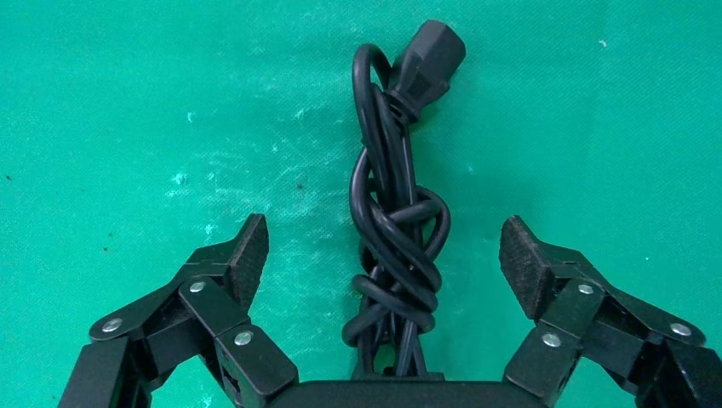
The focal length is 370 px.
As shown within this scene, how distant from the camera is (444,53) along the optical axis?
155 mm

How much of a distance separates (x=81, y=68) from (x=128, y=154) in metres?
0.047

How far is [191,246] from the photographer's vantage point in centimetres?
19.3

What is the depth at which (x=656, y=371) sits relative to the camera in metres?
0.092

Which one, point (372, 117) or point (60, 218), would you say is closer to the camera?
point (372, 117)

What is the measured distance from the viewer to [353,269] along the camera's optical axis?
0.629 feet

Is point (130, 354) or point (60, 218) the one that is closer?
point (130, 354)

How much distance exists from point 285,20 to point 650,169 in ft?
0.628

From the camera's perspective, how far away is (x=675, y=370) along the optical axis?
0.083 meters

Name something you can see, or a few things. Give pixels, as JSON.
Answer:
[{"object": "power cord", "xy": [396, 220]}]

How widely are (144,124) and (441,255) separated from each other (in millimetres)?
164

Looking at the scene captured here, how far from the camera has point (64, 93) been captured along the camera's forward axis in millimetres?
184

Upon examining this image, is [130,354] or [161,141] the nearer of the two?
[130,354]

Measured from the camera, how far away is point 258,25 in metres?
0.177

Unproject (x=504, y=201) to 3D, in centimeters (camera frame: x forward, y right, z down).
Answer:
(18.4, 7.1, -0.4)

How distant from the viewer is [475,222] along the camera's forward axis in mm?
186

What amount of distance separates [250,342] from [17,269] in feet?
0.646

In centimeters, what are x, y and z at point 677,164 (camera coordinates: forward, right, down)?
(17.9, 15.4, -2.2)
